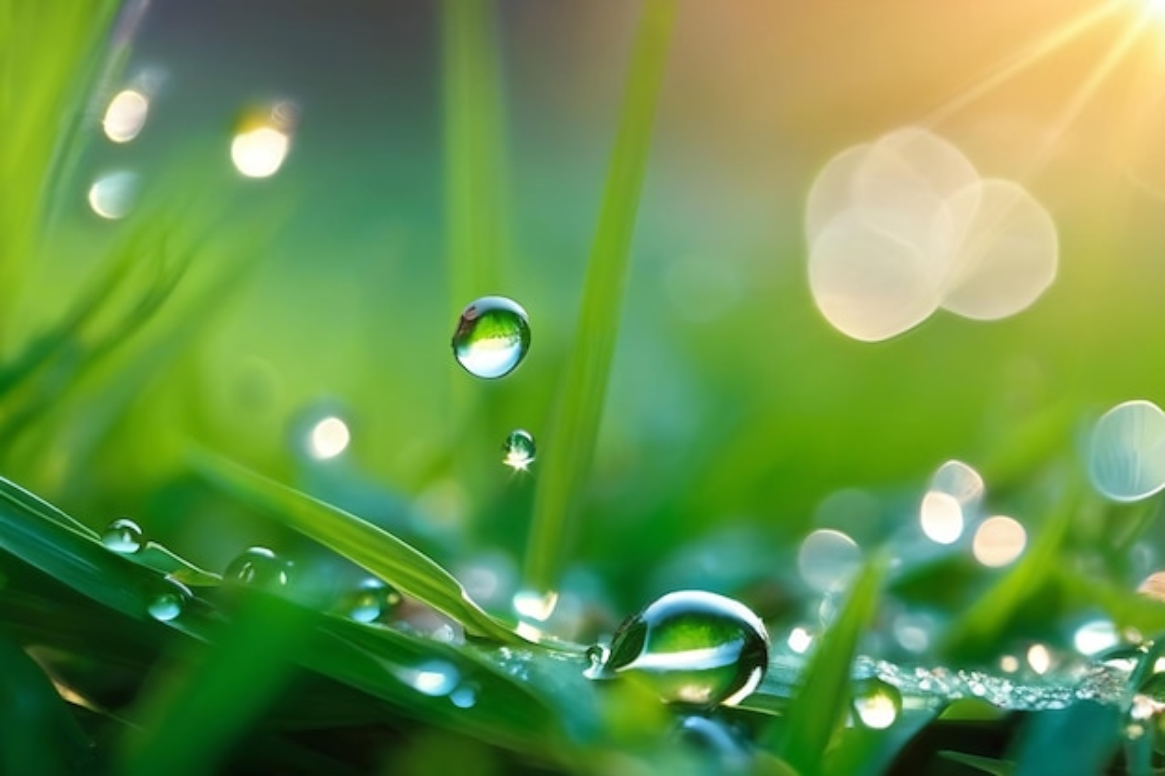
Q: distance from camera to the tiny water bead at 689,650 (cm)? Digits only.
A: 6.4
